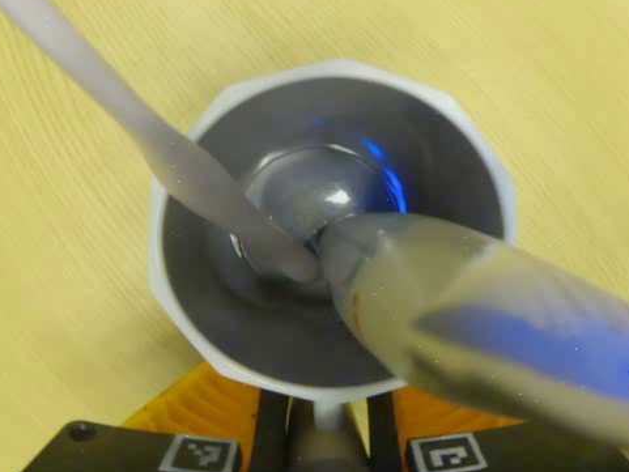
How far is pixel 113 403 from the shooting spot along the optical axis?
0.779 feet

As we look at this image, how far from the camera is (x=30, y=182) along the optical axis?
219 mm

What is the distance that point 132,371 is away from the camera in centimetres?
23.7

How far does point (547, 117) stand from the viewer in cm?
24.2

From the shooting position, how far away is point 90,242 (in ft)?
0.745

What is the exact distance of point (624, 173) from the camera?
0.249m

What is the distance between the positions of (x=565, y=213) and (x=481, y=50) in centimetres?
13.8

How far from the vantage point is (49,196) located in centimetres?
22.1

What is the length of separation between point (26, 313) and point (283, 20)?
0.899ft

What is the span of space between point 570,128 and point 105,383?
0.367 metres

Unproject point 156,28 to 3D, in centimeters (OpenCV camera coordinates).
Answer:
(-10.1, -14.2, 21.6)

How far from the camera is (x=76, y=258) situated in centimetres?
22.7

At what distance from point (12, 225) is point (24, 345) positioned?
0.309 feet

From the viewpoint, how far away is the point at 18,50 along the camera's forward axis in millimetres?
206

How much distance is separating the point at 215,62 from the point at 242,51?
1.8 cm

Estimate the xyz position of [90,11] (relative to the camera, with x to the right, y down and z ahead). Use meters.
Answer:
(-0.151, -0.159, 0.209)

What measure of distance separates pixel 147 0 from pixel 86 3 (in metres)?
0.046

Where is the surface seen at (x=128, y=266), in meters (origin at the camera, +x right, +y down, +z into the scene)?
(-0.108, 0.024, 0.231)
